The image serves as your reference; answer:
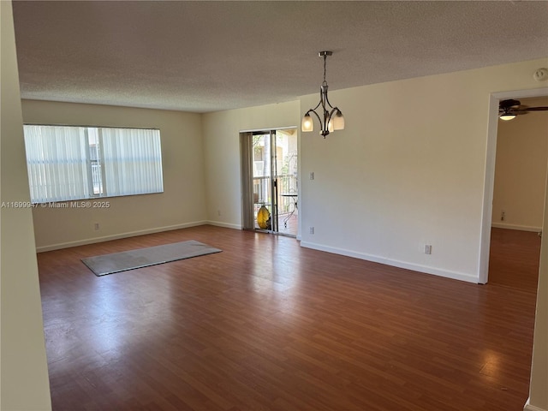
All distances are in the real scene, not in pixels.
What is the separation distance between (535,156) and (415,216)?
3.91m

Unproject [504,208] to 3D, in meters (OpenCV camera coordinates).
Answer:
(4.67, 0.06, 7.20)

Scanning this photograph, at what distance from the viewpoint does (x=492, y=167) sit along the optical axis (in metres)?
4.02

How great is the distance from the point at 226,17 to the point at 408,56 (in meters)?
1.92

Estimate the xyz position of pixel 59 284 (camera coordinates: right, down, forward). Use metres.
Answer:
(-2.66, 0.98, 4.41)

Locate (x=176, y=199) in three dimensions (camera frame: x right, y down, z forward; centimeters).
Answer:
(-212, -14, 775)

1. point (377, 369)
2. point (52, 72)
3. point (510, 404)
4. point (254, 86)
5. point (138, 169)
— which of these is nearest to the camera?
point (510, 404)

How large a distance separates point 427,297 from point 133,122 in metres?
5.93

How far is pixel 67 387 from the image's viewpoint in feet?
7.91

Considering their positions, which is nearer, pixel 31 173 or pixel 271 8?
pixel 271 8

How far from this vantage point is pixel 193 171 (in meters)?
8.03

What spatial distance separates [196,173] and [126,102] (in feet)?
7.79

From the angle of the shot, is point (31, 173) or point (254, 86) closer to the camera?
point (254, 86)

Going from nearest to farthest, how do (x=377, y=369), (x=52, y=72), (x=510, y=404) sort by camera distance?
(x=510, y=404), (x=377, y=369), (x=52, y=72)

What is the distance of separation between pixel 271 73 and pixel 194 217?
190 inches

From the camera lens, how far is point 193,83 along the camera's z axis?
4.48 meters

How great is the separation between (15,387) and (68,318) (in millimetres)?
2858

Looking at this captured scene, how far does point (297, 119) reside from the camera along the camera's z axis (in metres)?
6.29

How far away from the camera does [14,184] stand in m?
0.97

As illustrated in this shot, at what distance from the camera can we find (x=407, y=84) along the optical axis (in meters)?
4.52

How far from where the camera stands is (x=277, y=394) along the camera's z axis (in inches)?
90.7

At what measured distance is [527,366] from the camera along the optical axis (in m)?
2.56

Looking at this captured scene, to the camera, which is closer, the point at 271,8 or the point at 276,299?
the point at 271,8
